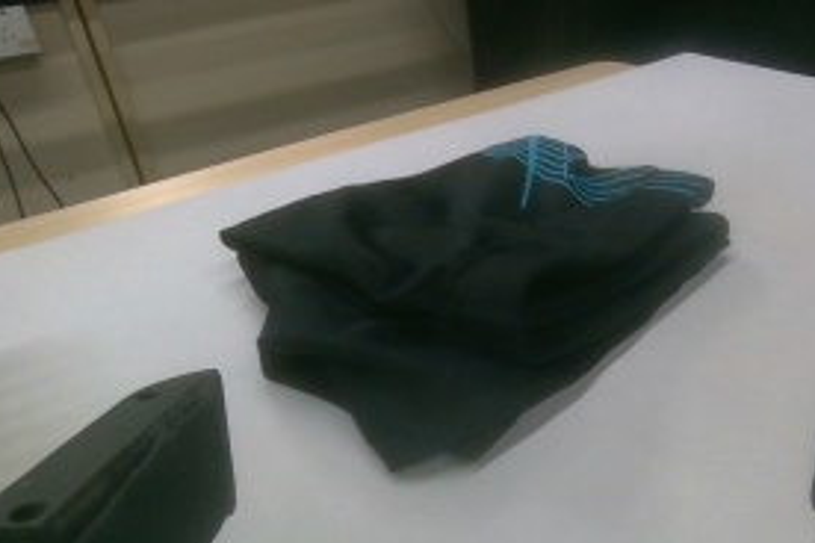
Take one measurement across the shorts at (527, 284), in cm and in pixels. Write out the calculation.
Physical size ≈ 21.5 cm
Edges: (262, 369), (727, 221)
Size in pixels = √((727 - 262)² + (369 - 221)²) = 488 px
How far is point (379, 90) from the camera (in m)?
1.65
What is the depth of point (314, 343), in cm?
21.9
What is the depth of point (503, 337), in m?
0.21
